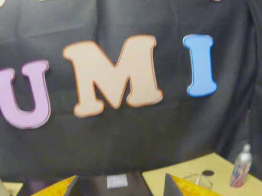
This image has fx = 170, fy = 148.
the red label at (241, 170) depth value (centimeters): 44.4
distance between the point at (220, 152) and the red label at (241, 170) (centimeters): 38.2
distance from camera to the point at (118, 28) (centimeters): 62.0
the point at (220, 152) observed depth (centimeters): 80.3
